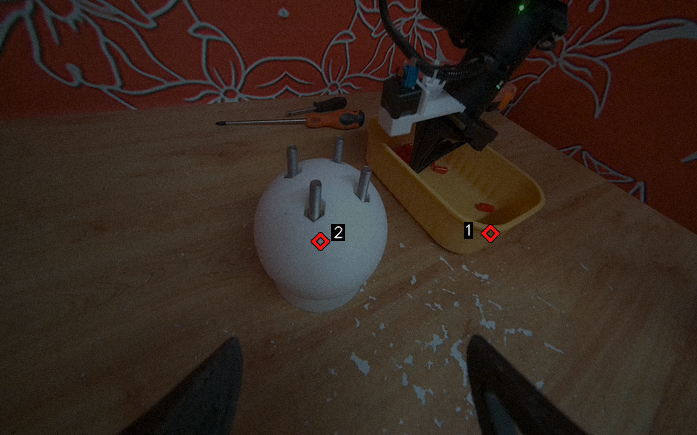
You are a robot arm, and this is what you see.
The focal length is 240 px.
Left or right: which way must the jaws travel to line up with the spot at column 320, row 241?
Left.
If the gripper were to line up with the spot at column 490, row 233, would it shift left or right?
Right.
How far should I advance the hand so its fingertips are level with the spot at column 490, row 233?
~6.5 in.
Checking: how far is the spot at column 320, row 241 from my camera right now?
~6.6 in.
